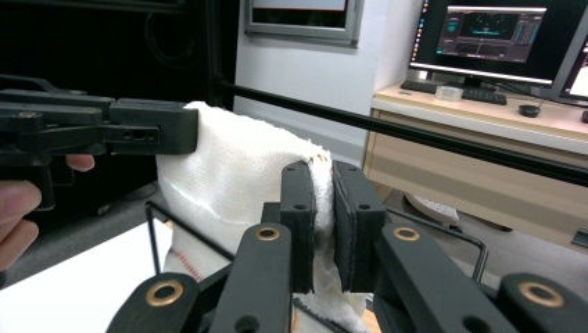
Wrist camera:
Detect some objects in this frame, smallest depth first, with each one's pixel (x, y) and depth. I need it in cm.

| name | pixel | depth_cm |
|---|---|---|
| black computer mouse | [527, 110] | 104.1 |
| wooden desk | [542, 207] | 105.1 |
| black keyboard | [473, 95] | 123.4 |
| computer monitor | [476, 40] | 130.3 |

